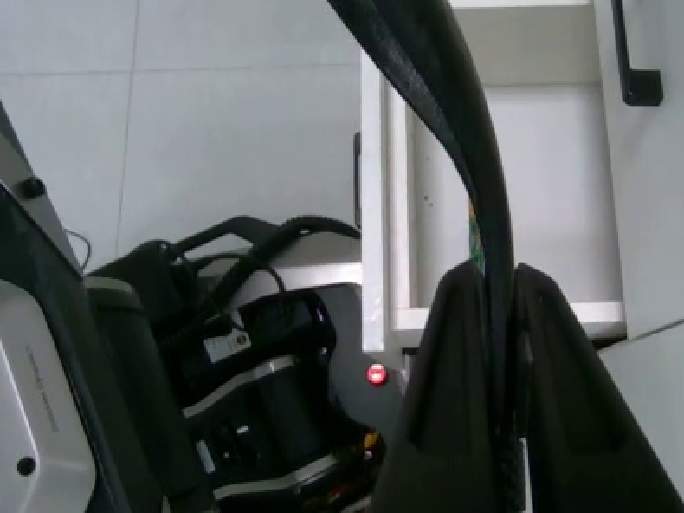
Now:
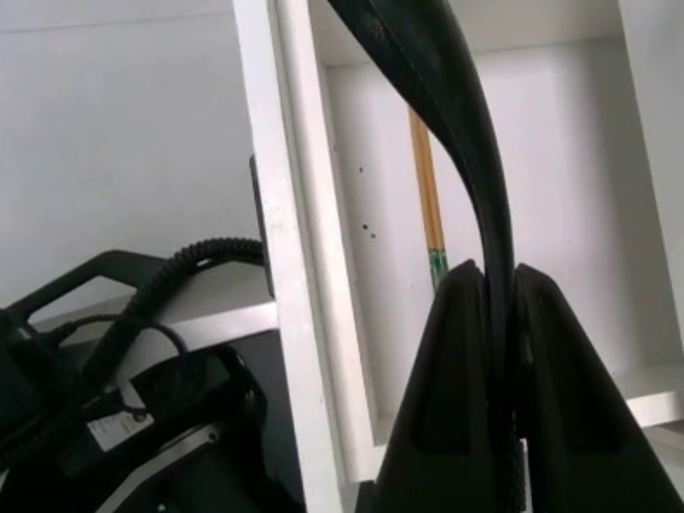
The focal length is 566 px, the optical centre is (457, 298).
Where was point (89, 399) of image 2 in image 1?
[211, 315]
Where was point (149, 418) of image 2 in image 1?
[248, 342]
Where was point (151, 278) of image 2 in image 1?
[265, 237]
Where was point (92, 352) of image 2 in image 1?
[219, 281]
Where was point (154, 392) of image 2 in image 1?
[255, 323]
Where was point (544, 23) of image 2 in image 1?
[565, 62]
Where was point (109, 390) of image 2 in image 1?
[226, 313]
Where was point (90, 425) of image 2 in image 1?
[205, 341]
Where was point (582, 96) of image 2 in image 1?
[589, 113]
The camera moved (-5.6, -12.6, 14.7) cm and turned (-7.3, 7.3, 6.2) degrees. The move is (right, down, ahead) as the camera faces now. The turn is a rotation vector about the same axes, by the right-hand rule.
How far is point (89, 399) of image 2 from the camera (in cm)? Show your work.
Match in image 1: (211, 315)
Lens distortion: small
Without the rotation = (211, 315) rotated by (7.3, -7.3, -6.2) degrees = (119, 274)
Shift in y = 274 − 399 = -125 px
Pixels from centre = 274 − 298 = -24 px
Depth = (focal length × move down − pixels from centre × move ahead) ÷ shift = (566 × (-12.6) − (-24) × 14.7) ÷ (-125) = (-7131.6 − (-352.8)) ÷ (-125) = -6778.8 ÷ (-125) = 54.2 cm
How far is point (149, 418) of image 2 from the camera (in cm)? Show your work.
Match in image 1: (248, 342)
Lens distortion: small
Without the rotation = (248, 342) rotated by (7.3, -7.3, -6.2) degrees = (165, 298)
Shift in y = 298 − 418 = -120 px
Pixels from centre = 298 − 298 = 0 px
Depth = (focal length × move down − pixels from centre × move ahead) ÷ shift = (566 × (-12.6) − 0 × 14.7) ÷ (-120) = (-7131.6 − 0) ÷ (-120) = -7131.6 ÷ (-120) = 59.4 cm
